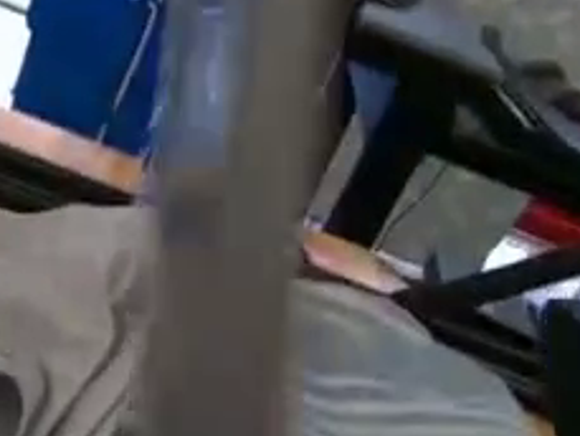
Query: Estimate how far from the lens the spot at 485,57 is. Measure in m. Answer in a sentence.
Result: From the viewpoint of this photo, the spot at 485,57 is 1.130 m away.
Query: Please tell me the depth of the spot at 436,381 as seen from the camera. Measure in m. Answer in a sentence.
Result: Seen from the camera, the spot at 436,381 lies at a depth of 0.514 m.
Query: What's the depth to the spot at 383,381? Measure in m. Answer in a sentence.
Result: The estimated depth of the spot at 383,381 from the camera is 0.502 m.
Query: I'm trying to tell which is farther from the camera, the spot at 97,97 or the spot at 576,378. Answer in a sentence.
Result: In terms of distance to the camera, between the spot at 97,97 and the spot at 576,378 the larger belongs to the spot at 97,97.
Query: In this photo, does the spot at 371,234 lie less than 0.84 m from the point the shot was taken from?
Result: no
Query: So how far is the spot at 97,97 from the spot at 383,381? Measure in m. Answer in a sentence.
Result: Going straight from the spot at 97,97 to the spot at 383,381 covers 1.779 m.
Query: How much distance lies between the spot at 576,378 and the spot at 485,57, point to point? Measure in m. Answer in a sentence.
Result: The distance of the spot at 576,378 from the spot at 485,57 is about 1.079 m.
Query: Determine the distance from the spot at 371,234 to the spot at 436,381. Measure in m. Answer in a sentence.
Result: From the spot at 371,234 to the spot at 436,381 it is 0.706 m.
